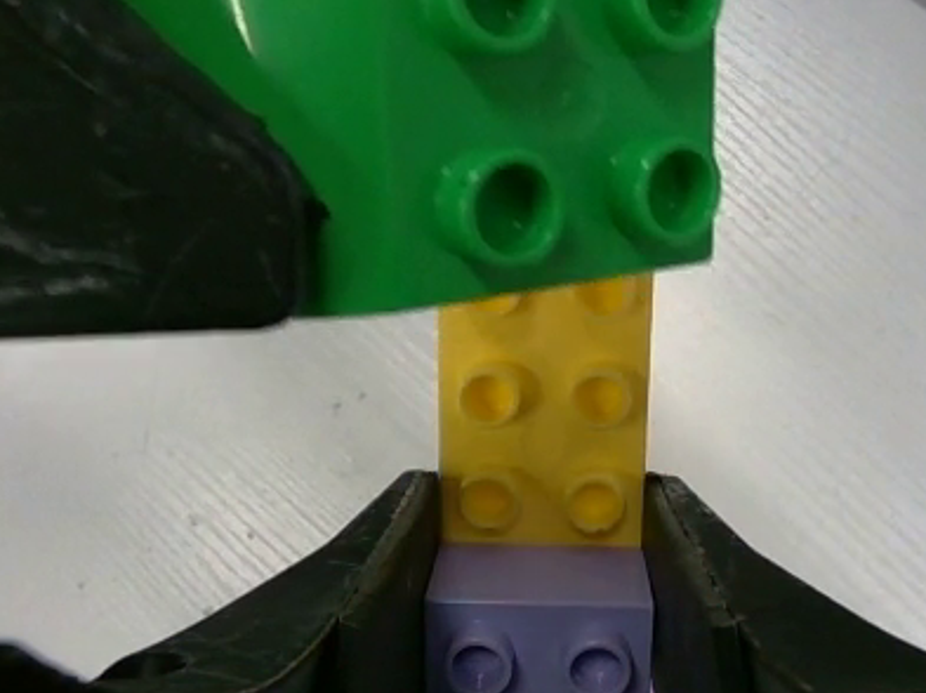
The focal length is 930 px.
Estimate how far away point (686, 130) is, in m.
0.081
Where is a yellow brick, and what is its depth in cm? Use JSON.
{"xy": [543, 373], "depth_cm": 13.6}
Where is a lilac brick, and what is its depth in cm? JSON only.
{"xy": [538, 632], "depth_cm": 12.4}
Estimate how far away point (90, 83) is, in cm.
6.3
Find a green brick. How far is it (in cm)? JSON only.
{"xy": [481, 62], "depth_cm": 7.0}
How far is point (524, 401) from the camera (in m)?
0.137
